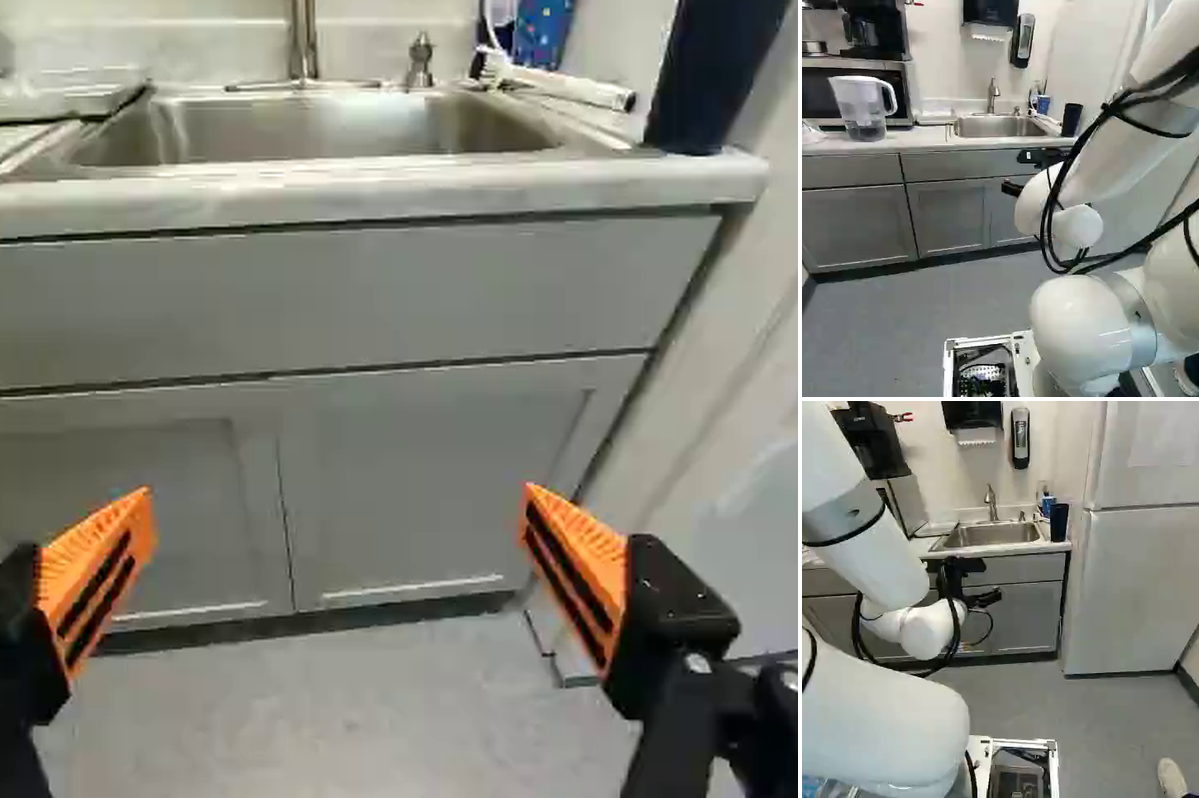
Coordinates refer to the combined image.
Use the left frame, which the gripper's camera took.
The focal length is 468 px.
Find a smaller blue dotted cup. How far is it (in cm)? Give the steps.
Position in the image: (546, 18)
Endpoints: (517, 12), (571, 25)
Span in pixels = √((571 − 517)² + (25 − 12)²) = 56 px
Real span ≈ 8.3 cm
Depth = focal length × real span / span in pixels = 468 × 8.3 / 56 = 69.4 cm
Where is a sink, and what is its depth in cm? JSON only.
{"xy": [317, 133], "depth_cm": 77.5}
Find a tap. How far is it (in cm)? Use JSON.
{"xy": [296, 2], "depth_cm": 67.1}
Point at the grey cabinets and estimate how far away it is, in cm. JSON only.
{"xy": [452, 472], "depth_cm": 65.3}
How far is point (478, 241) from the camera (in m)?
0.439
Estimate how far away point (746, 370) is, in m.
0.456
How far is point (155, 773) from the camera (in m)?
0.720
